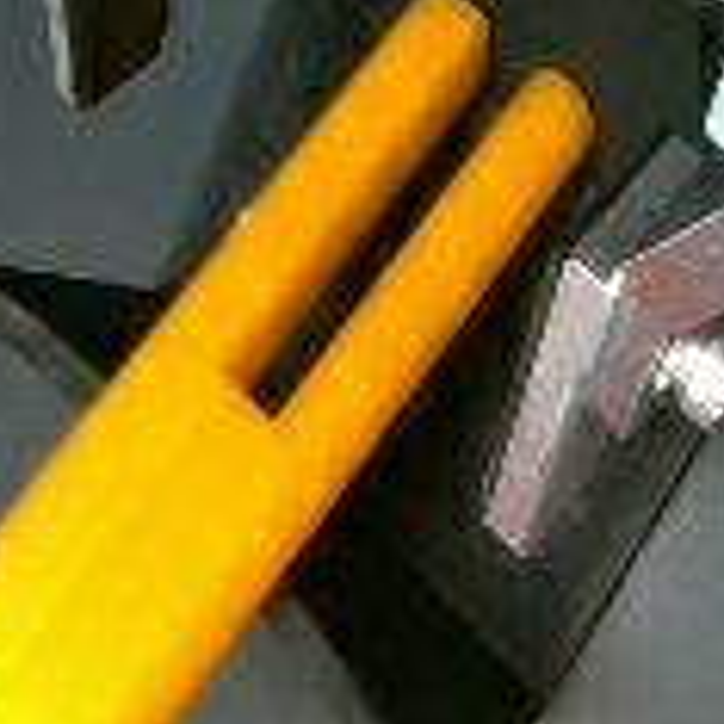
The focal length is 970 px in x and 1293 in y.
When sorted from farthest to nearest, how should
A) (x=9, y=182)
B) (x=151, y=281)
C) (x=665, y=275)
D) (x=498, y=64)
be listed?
(x=9, y=182)
(x=151, y=281)
(x=498, y=64)
(x=665, y=275)

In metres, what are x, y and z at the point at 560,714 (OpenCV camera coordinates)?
(0.041, 0.056, 0.208)

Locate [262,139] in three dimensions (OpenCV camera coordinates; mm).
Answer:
(-24, -39, 231)

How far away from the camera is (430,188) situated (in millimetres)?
214

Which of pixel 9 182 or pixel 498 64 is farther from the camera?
pixel 9 182

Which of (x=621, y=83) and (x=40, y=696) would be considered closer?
(x=40, y=696)

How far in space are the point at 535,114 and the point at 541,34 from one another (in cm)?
1.3

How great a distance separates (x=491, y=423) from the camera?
0.207m

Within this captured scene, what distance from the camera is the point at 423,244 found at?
178mm

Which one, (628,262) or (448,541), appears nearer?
(628,262)

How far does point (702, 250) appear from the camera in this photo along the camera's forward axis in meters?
0.103

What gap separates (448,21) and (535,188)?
0.031 metres

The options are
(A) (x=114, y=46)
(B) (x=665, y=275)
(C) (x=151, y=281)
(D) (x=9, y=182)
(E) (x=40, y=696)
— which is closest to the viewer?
(B) (x=665, y=275)

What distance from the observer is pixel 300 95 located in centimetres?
22.7

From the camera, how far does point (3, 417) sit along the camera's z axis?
0.892ft

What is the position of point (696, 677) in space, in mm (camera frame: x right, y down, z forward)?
(65, 47, 198)

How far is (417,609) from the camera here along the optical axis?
198 millimetres

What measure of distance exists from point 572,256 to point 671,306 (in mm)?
11

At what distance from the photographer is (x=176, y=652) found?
152 millimetres

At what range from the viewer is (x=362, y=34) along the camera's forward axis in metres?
0.221

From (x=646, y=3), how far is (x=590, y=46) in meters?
0.015

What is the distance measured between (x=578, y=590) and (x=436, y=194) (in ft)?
0.225
